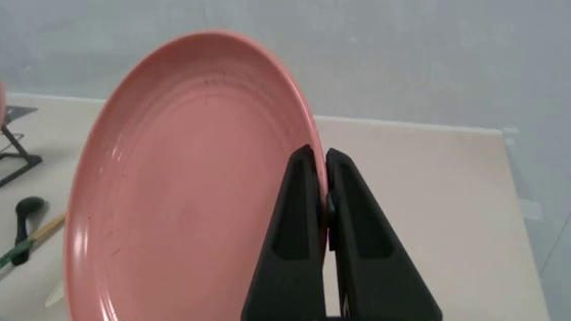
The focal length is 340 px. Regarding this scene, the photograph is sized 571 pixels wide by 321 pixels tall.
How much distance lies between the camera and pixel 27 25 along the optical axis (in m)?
0.970

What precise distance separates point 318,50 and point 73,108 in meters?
0.759

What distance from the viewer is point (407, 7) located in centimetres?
55.7

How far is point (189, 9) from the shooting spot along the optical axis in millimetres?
737

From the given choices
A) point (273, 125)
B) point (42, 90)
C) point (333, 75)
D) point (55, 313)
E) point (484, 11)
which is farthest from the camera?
point (42, 90)

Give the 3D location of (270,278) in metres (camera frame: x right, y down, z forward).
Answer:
(-0.003, 0.026, 0.072)

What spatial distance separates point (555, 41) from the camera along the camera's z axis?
499 mm

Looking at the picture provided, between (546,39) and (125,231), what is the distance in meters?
0.630

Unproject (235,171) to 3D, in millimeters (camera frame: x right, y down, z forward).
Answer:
(-23, 5, 154)

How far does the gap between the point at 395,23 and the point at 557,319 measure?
83.7cm

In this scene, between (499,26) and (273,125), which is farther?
(499,26)

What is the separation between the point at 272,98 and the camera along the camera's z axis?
0.143 m

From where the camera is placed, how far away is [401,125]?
0.676 meters

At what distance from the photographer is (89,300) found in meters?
0.174

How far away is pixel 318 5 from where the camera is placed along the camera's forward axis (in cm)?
61.7

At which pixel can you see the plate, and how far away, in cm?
(188, 188), 16.8 cm

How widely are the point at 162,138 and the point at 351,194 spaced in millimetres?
119

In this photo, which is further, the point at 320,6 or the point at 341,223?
the point at 320,6
